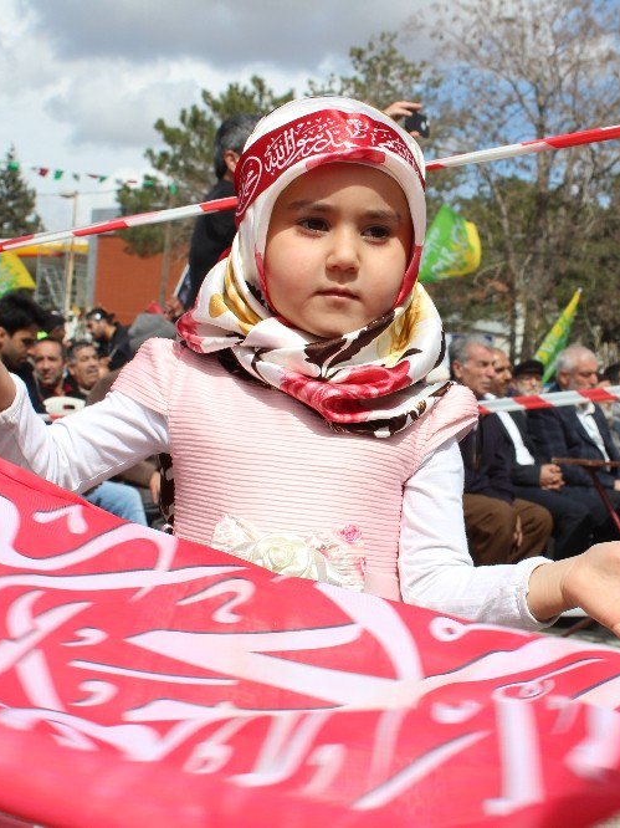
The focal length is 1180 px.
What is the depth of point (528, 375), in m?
8.69
